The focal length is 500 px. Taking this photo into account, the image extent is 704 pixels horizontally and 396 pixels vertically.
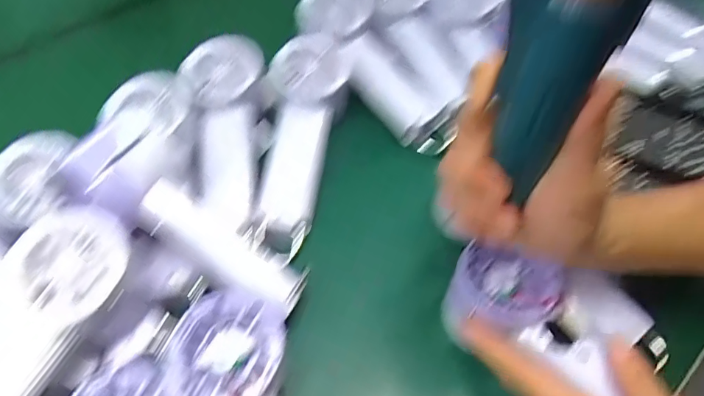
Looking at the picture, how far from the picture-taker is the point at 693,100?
1.641ft

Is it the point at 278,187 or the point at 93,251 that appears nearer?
the point at 93,251

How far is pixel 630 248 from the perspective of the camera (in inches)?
11.60

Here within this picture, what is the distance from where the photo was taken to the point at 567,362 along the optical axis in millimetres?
304

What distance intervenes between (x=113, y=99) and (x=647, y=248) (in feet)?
1.275

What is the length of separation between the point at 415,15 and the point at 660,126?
0.252 m

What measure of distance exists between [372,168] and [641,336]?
238 millimetres

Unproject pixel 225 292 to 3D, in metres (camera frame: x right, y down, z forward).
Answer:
(-0.078, 0.058, 0.306)

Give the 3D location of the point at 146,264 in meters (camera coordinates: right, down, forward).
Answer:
(-0.140, 0.045, 0.339)

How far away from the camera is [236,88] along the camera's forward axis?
1.329 ft

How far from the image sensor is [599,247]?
28.3 cm

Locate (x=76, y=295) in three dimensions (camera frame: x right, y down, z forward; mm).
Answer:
(-154, 55, 280)

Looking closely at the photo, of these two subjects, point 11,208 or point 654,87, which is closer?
point 11,208

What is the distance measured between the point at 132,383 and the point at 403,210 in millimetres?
272

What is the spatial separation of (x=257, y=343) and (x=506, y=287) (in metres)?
0.162

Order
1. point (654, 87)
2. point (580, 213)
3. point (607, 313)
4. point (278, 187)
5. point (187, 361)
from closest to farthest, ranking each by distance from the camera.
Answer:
point (580, 213)
point (187, 361)
point (607, 313)
point (278, 187)
point (654, 87)

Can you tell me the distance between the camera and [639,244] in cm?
29.6

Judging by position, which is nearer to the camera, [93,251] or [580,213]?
[580,213]

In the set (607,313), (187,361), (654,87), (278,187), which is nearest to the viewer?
(187,361)

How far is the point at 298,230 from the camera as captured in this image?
1.277 feet

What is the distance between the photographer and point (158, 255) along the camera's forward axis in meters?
0.339

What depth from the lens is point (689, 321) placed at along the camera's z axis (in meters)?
0.388

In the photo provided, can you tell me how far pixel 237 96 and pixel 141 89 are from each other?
2.89 inches
